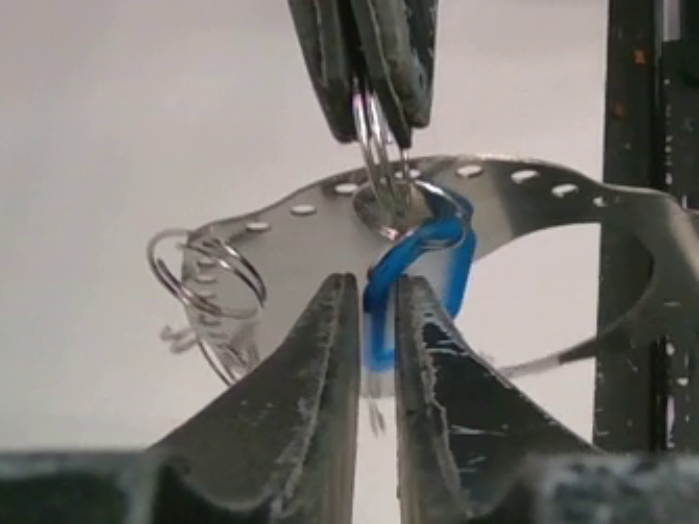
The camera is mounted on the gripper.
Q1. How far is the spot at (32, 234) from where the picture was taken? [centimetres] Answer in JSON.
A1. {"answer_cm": 53.8}

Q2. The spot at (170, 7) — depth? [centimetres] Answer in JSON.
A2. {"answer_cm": 60.2}

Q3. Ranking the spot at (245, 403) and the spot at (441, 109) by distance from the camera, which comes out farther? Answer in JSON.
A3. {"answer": "spot at (441, 109)"}

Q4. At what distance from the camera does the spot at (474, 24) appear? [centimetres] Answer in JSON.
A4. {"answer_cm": 56.2}

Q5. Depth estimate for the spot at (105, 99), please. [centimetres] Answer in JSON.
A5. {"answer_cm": 57.5}

